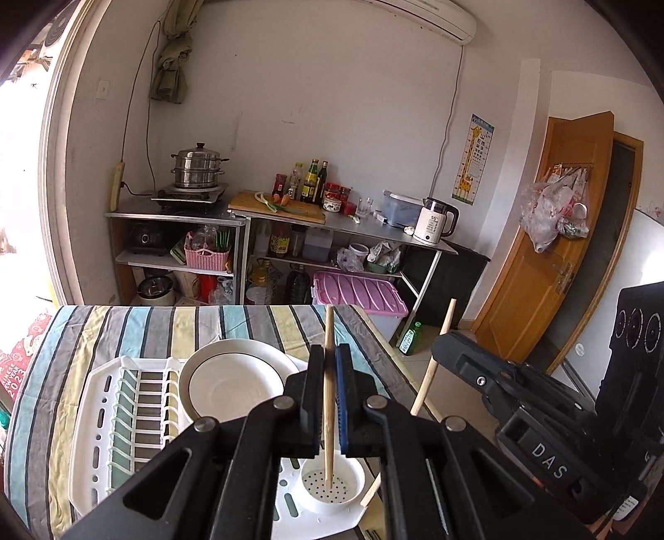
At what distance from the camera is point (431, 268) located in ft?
4.376

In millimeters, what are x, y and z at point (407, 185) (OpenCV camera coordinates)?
(514, -650, 1513)

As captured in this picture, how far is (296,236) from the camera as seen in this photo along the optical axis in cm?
145.2

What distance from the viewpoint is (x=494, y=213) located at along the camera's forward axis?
1638 millimetres

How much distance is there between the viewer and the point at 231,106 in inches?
43.66

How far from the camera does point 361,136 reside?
1.324m

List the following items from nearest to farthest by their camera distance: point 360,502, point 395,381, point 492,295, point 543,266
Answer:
point 360,502, point 395,381, point 543,266, point 492,295

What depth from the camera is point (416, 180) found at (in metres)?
1.506

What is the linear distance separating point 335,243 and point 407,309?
60.0 centimetres

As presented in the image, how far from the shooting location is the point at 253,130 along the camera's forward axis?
1213 millimetres

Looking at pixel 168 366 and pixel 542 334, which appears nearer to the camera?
pixel 168 366

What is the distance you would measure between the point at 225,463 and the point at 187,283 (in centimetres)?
149.5

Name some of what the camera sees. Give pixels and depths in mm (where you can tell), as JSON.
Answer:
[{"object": "white plate", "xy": [237, 382], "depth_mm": 297}, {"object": "wooden chopstick", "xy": [329, 399]}, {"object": "white dish rack", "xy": [125, 416]}, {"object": "striped tablecloth", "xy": [125, 328], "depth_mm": 360}, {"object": "pink-lidded storage box", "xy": [357, 295], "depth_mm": 1432}, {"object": "green bottle", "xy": [409, 339], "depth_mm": 1511}]

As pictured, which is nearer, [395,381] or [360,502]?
[360,502]

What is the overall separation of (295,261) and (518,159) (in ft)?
5.935

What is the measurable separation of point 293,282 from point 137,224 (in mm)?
999

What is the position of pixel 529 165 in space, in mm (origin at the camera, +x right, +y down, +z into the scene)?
(1486, -882, 1288)

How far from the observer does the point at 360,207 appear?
1.431m
